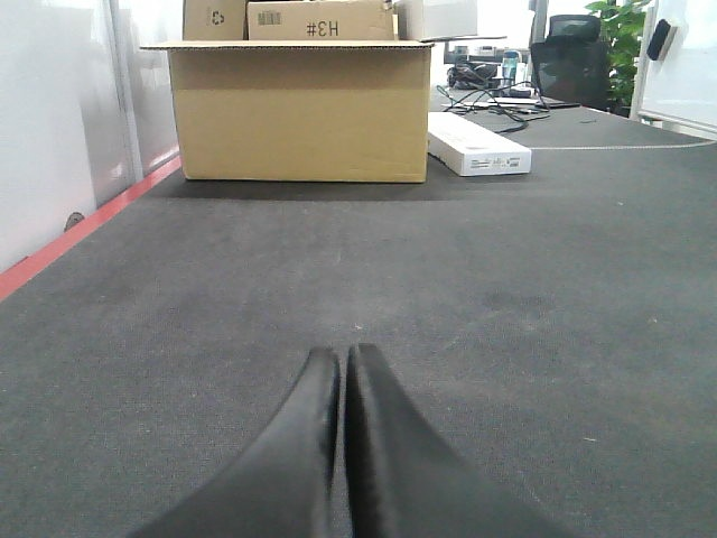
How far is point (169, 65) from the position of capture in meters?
0.949

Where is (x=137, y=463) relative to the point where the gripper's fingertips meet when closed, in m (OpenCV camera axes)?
(-0.135, 0.109, 0.233)

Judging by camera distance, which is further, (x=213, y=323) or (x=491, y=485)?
(x=213, y=323)

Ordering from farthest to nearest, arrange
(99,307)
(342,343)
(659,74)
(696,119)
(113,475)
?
(659,74)
(696,119)
(99,307)
(342,343)
(113,475)

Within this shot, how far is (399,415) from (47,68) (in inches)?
34.62

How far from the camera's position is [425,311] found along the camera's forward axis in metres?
0.546

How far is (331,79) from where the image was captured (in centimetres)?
95.1

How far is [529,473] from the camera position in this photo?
344mm

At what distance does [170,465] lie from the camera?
0.351 m

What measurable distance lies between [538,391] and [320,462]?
38.5 centimetres

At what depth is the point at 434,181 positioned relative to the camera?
1.043 meters

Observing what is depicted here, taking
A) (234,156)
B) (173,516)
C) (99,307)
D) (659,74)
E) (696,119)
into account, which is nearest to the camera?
(173,516)

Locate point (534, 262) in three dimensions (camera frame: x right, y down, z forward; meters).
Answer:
(0.220, 0.022, 0.659)

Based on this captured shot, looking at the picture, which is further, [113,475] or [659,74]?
[659,74]

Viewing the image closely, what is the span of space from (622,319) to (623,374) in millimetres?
98

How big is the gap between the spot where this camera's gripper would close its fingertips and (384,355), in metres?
0.356

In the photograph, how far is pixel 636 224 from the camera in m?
0.791

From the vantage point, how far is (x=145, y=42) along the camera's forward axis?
1.170m

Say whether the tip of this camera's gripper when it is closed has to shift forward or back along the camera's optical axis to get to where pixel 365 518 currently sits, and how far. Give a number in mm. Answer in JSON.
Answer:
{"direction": "back", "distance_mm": 44}

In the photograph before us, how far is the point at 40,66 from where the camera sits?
30.68 inches

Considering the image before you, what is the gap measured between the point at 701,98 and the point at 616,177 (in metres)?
0.666

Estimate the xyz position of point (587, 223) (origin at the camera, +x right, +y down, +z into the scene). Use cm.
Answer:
(34.1, -2.9, 79.8)

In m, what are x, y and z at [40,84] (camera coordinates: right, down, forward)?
(-0.431, -0.223, 0.779)

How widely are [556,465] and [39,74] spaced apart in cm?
79.8

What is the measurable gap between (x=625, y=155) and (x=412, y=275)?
2.787 ft

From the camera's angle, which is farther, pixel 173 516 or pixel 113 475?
pixel 113 475

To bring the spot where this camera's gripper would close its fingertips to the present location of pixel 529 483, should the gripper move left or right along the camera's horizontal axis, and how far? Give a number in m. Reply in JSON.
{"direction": "right", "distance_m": 0.108}
